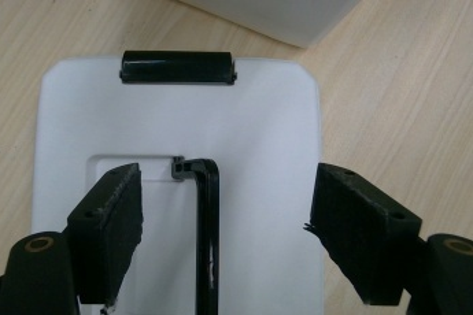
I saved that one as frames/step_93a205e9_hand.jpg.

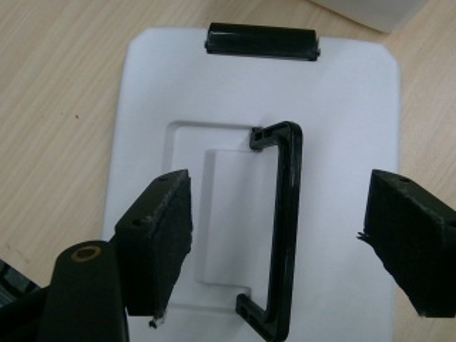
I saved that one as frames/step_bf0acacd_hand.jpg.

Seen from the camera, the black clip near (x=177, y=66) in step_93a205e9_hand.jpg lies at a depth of 181 millimeters.
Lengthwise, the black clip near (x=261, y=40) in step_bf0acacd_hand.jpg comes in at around 69 millimeters.
